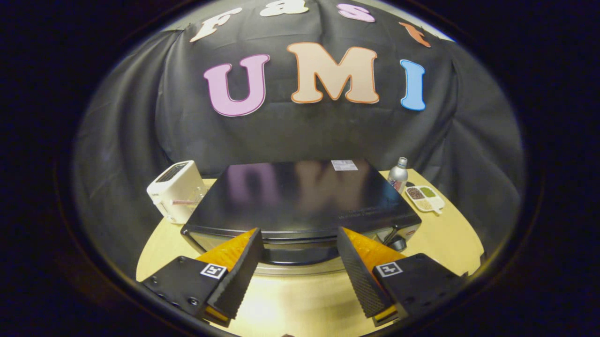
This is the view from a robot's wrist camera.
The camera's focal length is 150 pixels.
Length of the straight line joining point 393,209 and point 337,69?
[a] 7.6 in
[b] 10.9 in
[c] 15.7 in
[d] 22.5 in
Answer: d
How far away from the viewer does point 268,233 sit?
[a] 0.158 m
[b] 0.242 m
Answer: a
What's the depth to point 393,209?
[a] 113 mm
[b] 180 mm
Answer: b
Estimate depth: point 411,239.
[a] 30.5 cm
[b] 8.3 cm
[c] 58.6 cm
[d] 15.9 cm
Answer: a
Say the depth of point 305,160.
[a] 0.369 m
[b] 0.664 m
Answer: b
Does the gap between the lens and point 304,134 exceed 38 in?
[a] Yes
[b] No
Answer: b
